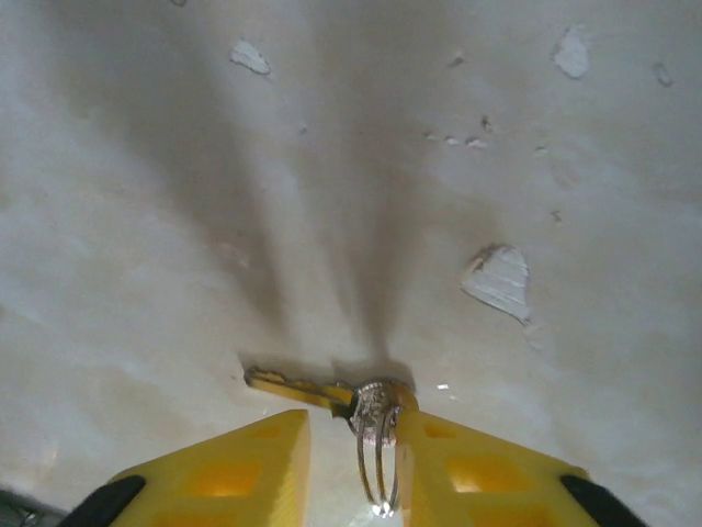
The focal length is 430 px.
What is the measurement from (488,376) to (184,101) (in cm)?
8.3

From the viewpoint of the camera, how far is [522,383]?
0.313 feet

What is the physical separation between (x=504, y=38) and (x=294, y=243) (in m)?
0.052

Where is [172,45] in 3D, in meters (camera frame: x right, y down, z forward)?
(-0.031, -0.038, 0.074)

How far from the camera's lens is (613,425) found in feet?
0.324

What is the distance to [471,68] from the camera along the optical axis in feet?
0.242

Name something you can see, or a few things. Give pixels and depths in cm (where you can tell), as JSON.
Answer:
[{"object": "brass key", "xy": [298, 389], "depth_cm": 9.7}, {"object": "wire ring", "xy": [376, 445]}]

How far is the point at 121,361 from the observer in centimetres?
9.7

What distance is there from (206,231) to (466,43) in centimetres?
5.9

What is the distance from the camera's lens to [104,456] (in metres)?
0.107

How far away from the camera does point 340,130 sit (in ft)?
0.256

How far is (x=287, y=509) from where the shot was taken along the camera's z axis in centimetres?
6.1

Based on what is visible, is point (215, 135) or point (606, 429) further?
point (606, 429)

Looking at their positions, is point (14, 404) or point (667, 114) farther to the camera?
point (14, 404)

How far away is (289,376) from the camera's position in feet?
0.317

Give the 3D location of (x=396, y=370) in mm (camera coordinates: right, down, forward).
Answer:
(10, 23, 95)
